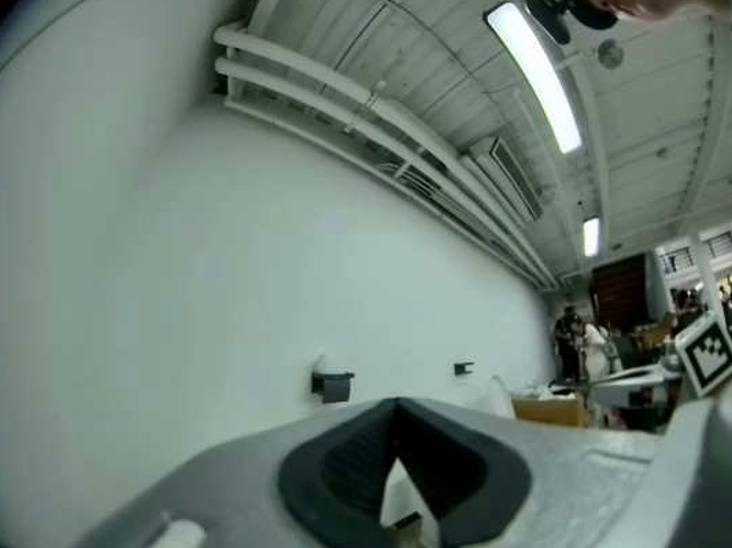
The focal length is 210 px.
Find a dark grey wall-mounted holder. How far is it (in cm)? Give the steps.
Pixel: (332, 387)
Edges: (311, 387), (350, 387)
Size in the image = 350 − 311 = 39 px
True size ≈ 20.3 cm
Depth = focal length × true size / size in the image = 210 × 20.3 / 39 = 109.3 cm
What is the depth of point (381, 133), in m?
1.30
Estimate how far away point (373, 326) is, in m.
1.37
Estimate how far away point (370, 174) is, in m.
1.74
